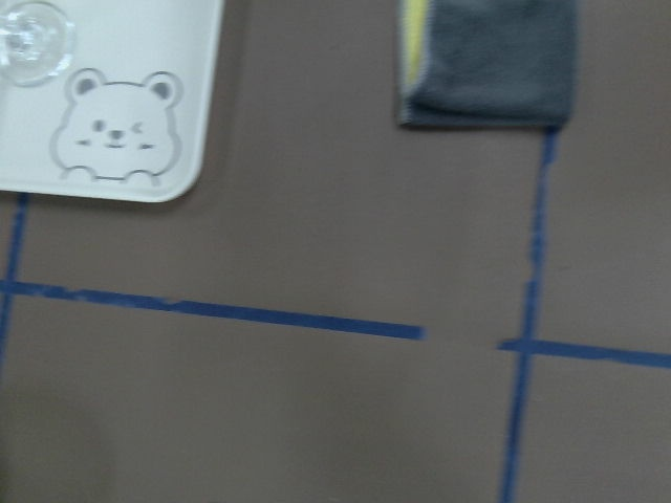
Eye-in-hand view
- Camera-to-spot at pixel x=623, y=95 range?
(a) 560 millimetres (b) 352 millimetres
- (b) 352 millimetres
- At what distance from the camera does the spot at pixel x=539, y=414 appear?
(a) 213 millimetres (b) 340 millimetres
- (b) 340 millimetres
- Quick one: depth of the spot at pixel x=21, y=419?
(a) 372 millimetres (b) 131 millimetres (c) 221 millimetres
- (a) 372 millimetres
